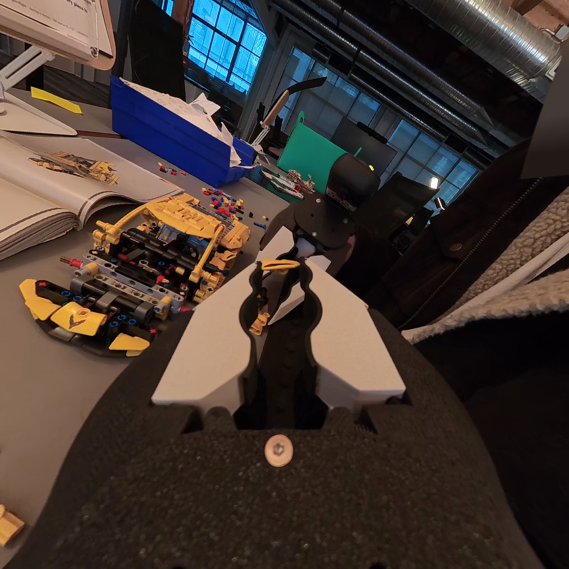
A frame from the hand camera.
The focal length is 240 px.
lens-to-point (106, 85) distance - 4.061 m
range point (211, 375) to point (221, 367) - 0.004 m
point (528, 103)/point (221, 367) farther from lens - Point (528, 103)
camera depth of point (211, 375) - 0.069 m
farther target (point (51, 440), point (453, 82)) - Point (453, 82)
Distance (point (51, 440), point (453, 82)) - 6.441 m
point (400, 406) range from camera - 0.062 m
